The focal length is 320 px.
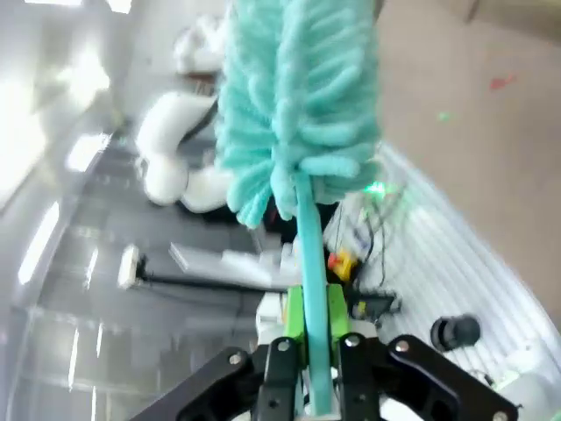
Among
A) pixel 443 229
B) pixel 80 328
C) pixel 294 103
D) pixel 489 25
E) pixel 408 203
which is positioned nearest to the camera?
pixel 294 103

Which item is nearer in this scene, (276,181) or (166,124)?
(276,181)

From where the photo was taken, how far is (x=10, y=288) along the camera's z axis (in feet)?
6.511

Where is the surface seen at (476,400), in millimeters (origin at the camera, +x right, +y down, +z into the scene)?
(55, 49, 64)

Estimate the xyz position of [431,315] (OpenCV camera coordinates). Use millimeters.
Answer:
(385, 235, 689)

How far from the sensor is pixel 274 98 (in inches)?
6.01

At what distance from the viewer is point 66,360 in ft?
6.514

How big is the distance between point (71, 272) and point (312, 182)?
3146 millimetres

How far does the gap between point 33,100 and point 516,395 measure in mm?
3082

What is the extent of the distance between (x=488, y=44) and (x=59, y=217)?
147.50 inches

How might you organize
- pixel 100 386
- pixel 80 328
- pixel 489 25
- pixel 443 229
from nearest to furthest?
pixel 489 25 < pixel 443 229 < pixel 100 386 < pixel 80 328

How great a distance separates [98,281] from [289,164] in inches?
119.52

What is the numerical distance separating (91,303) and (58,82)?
6.773 ft

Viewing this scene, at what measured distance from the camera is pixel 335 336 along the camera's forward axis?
0.110 m

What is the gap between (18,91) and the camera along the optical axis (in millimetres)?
1645

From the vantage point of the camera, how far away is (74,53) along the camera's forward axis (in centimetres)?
243.1

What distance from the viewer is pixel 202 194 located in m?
0.824

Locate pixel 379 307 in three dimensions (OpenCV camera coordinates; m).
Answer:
(0.272, 0.229, 0.771)

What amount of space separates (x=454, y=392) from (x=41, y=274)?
3283mm

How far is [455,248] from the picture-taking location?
674 mm

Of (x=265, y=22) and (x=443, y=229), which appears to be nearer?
(x=265, y=22)

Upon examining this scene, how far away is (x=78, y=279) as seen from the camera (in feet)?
8.422

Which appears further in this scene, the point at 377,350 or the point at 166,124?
the point at 166,124
